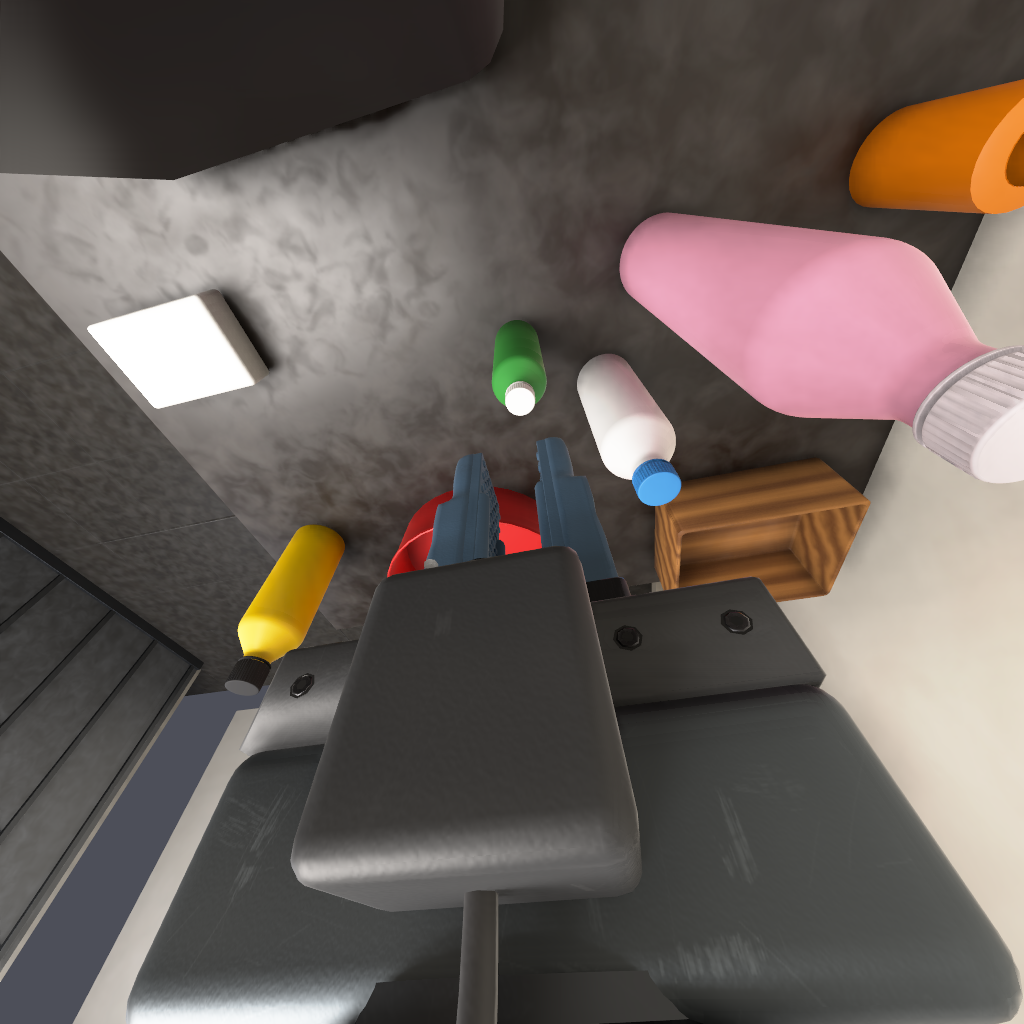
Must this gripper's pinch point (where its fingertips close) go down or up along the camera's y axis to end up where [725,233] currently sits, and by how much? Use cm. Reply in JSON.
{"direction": "up", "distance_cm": 14.9}

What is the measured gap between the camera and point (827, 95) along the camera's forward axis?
12.34 inches

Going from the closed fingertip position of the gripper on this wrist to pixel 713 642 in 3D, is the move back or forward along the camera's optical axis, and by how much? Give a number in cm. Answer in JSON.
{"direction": "back", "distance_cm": 9.5}

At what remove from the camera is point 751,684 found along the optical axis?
0.185 ft

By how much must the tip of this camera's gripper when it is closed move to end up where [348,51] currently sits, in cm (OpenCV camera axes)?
(-8.1, -20.7, 2.9)

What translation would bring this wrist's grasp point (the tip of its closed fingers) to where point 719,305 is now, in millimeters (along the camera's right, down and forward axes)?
(106, -93, 44)

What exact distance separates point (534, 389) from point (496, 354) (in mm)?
63

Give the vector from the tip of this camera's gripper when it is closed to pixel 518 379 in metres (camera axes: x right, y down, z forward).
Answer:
(0.004, -0.094, 0.162)

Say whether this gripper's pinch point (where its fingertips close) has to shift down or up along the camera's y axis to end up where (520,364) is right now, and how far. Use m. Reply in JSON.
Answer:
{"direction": "up", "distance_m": 0.107}

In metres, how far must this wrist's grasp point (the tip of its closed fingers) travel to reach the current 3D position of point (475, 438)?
0.362

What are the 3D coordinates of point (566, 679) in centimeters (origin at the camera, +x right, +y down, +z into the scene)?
(0.6, 1.8, 4.1)

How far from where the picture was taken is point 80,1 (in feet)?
0.364

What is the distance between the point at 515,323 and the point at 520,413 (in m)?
0.146

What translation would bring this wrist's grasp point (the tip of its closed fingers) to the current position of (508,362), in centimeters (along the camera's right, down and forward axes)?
(-0.5, -10.9, 16.5)

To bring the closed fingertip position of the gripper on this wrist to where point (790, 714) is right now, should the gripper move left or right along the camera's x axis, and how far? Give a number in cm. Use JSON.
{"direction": "right", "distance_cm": 3.5}

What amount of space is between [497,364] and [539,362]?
3.6 centimetres

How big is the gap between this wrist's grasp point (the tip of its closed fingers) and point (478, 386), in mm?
337

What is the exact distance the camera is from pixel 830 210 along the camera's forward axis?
0.360 m

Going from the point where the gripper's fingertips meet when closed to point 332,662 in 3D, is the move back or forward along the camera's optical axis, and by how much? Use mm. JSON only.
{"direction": "back", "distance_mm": 81}

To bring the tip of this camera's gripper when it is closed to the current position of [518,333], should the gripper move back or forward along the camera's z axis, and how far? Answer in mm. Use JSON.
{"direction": "forward", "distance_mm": 216}
